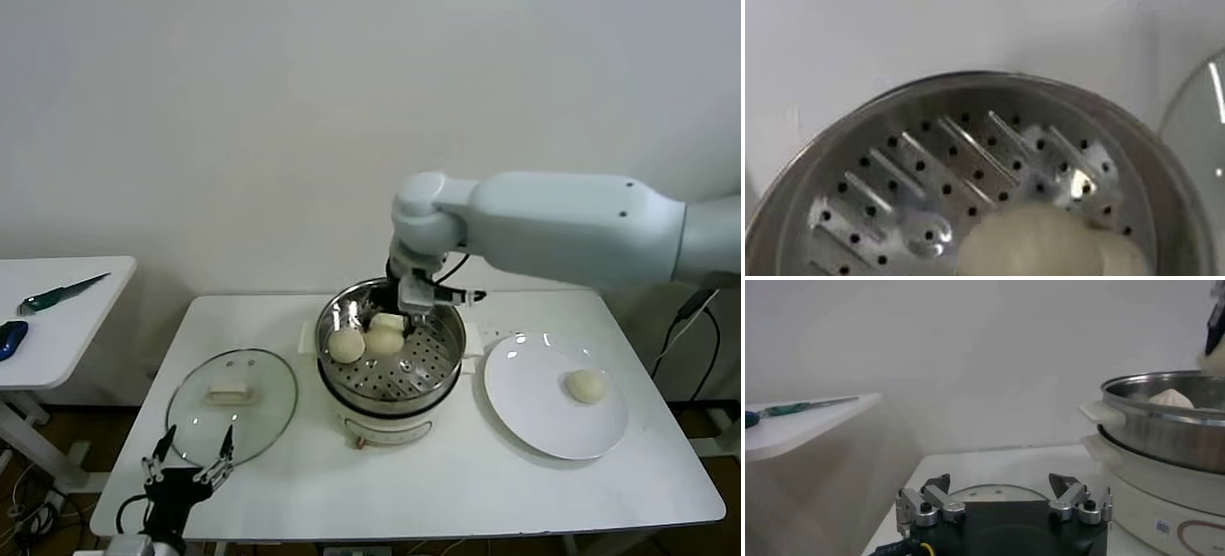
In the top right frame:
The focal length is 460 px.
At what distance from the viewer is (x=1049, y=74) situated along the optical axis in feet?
1.54

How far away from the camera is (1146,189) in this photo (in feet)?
1.09

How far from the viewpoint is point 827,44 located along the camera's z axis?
0.44m

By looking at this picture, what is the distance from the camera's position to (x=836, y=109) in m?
0.45

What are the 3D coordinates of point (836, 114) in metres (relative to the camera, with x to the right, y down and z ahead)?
(-0.141, -0.021, 0.450)

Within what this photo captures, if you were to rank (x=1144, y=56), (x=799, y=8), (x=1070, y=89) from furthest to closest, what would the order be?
(x=1144, y=56) > (x=799, y=8) > (x=1070, y=89)

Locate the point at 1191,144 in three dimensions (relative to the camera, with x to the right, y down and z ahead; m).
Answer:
(0.229, 0.007, 0.502)

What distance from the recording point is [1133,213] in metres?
0.34

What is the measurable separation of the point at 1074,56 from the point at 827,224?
0.951 feet

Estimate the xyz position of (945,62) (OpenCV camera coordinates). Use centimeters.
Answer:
(-3.7, -7.2, 45.8)

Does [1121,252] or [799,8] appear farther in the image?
[799,8]

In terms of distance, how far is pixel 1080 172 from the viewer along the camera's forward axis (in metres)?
0.34

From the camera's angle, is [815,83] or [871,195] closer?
[871,195]

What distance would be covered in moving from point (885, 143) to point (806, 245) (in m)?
0.09

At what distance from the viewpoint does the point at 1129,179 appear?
1.115 feet

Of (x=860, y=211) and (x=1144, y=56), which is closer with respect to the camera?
(x=860, y=211)

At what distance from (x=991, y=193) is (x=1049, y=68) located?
0.19m

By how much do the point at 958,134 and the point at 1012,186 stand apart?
0.05 meters

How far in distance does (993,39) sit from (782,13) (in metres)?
0.19

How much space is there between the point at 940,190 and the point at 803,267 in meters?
0.11

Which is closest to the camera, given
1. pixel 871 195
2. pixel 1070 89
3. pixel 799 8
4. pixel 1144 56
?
pixel 1070 89

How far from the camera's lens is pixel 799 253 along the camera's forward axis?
0.31 metres

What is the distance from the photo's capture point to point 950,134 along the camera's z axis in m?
0.32
